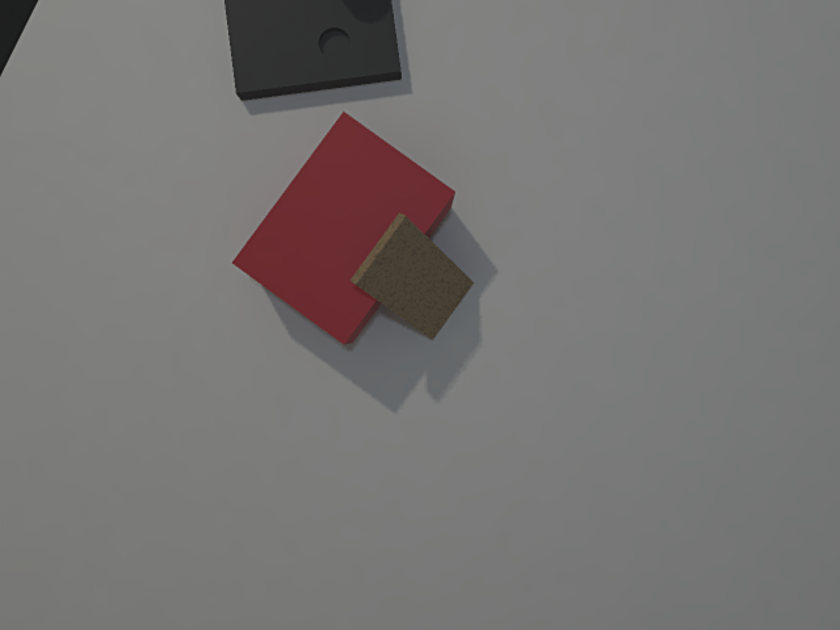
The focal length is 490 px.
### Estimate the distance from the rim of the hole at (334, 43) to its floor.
0.4 centimeters

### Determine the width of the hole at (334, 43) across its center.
2.6 centimeters

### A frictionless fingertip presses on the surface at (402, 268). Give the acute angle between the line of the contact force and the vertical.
45°

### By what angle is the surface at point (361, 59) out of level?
0°

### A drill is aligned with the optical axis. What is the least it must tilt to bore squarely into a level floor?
2°

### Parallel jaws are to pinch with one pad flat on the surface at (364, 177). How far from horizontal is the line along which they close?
90°

